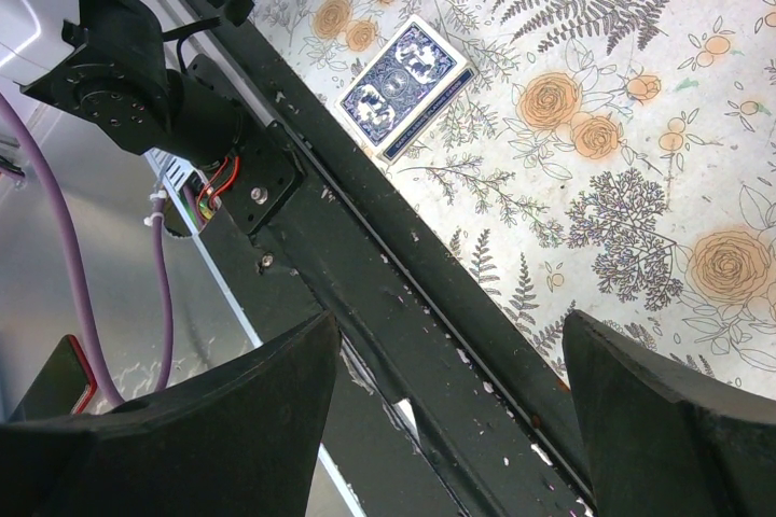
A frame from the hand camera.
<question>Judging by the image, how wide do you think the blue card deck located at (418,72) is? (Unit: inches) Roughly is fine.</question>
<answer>3 in</answer>
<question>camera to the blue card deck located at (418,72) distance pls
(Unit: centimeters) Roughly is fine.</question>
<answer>32 cm</answer>
